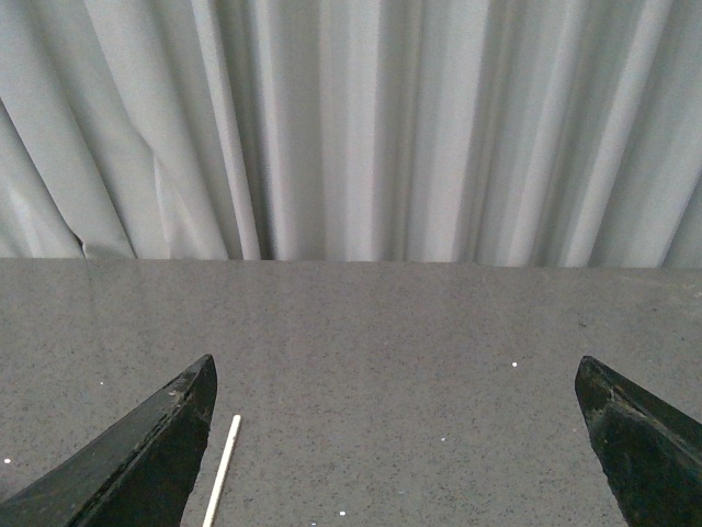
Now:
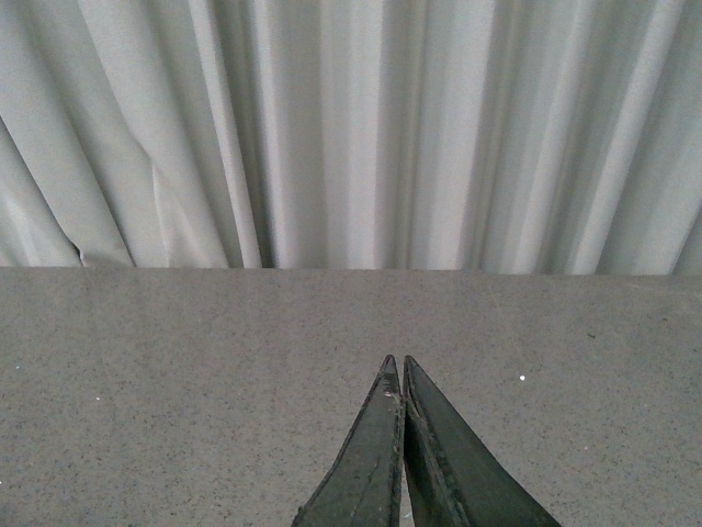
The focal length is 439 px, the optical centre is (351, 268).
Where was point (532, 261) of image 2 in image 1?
[526, 254]
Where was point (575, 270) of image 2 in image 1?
[568, 263]
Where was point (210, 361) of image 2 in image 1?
[210, 348]
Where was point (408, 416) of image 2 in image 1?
on the gripper
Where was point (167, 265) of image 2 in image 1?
[168, 256]
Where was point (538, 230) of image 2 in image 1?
[531, 223]
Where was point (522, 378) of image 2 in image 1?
[514, 364]
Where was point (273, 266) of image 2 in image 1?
[272, 258]
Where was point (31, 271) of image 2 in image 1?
[34, 262]
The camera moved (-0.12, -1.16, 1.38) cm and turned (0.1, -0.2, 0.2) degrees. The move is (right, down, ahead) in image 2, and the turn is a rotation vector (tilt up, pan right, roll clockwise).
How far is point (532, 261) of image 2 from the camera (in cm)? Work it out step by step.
Match in image 1: (526, 254)
Lens distortion: small
Without the rotation = (526, 254) rotated by (-0.1, 0.2, -0.2) degrees = (528, 254)
Shift in y = 254 - 261 = -7 px, too small to triangulate
Depth by eye: about 69.7 cm
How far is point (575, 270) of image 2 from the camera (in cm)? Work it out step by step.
Match in image 1: (568, 263)
Lens distortion: small
Without the rotation = (568, 263) rotated by (-0.1, 0.2, -0.2) degrees = (570, 263)
Shift in y = 263 - 270 = -7 px, too small to triangulate
Depth by eye: about 70.0 cm
